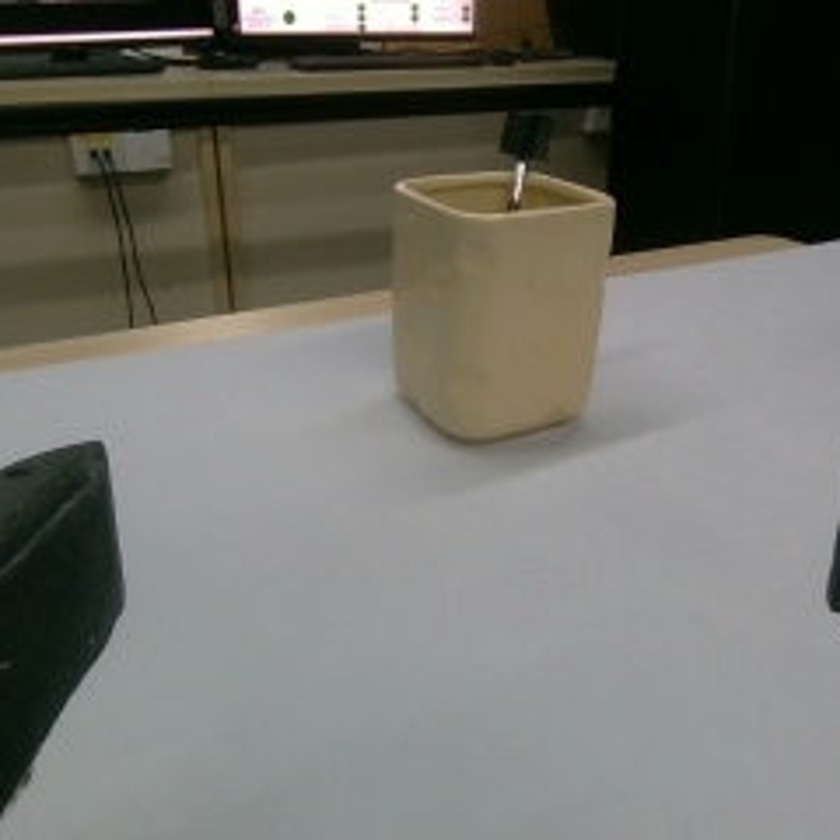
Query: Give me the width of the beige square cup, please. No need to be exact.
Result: 96 millimeters
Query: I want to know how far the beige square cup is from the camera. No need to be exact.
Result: 312 millimeters
